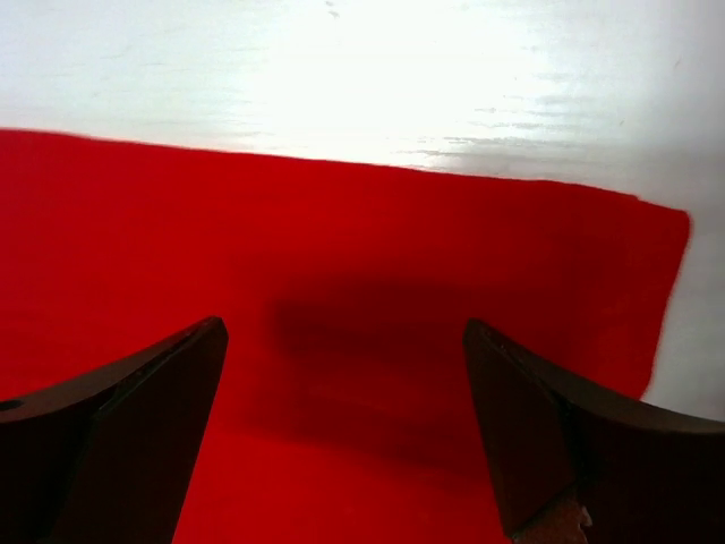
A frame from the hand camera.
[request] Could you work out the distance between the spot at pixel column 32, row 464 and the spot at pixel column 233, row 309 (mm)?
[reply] 127
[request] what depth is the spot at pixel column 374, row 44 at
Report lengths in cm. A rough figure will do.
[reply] 15
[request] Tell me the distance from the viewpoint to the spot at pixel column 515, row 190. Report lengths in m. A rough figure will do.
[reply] 0.15
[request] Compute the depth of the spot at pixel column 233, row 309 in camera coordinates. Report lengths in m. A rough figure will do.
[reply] 0.19
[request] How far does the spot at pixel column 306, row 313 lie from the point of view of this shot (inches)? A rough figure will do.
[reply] 7
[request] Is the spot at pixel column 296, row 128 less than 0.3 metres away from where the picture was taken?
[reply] yes
